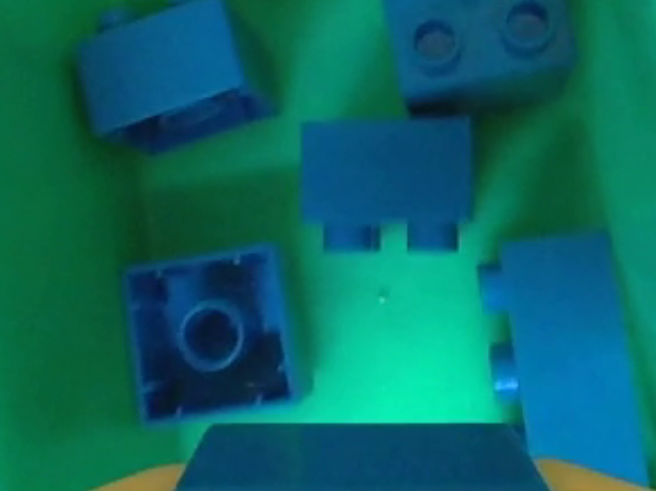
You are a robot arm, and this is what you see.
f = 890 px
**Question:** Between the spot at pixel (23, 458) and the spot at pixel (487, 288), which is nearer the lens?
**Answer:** spot at pixel (23, 458)

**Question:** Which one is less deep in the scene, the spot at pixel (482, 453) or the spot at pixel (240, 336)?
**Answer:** spot at pixel (482, 453)

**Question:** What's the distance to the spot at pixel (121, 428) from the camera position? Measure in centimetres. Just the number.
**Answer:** 16.8

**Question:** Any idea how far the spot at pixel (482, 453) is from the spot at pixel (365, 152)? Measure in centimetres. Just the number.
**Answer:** 8.8

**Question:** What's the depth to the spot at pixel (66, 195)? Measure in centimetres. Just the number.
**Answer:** 16.2

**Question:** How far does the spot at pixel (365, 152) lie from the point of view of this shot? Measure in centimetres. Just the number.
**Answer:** 16.0

